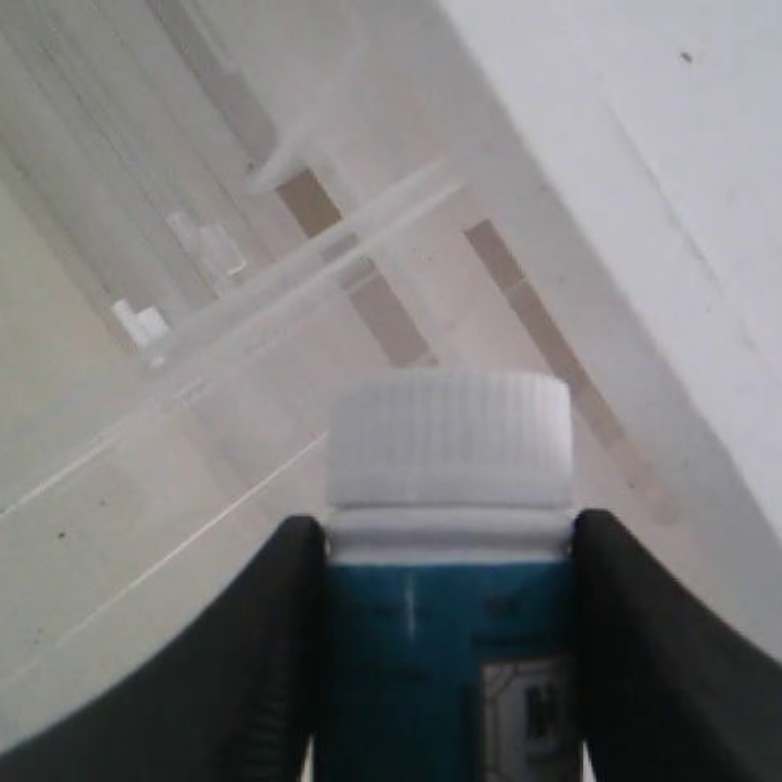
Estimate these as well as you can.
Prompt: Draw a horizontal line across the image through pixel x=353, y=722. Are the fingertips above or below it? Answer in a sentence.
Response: In the image, the fingertips are above pixel x=353, y=722.

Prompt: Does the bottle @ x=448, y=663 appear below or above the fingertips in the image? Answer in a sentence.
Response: In the image, the bottle @ x=448, y=663 is below the fingertips.

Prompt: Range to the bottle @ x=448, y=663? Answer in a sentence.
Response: The z-distance from the camera to the bottle is 3.7 inches.

